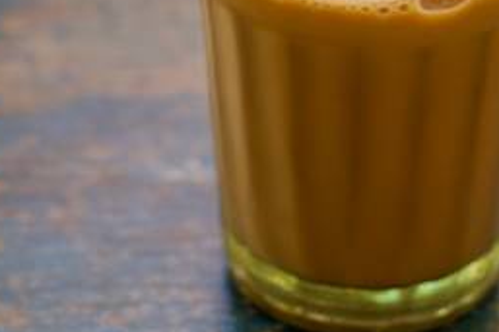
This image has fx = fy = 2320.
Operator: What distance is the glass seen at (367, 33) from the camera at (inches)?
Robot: 14.6
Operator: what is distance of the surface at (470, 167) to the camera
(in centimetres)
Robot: 39.4
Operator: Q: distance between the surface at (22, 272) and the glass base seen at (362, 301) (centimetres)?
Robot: 6.3
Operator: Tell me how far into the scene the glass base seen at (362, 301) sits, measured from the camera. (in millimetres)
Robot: 405
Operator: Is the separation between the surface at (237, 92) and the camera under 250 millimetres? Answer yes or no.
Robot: No
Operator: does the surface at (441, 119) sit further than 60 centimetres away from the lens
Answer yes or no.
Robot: No
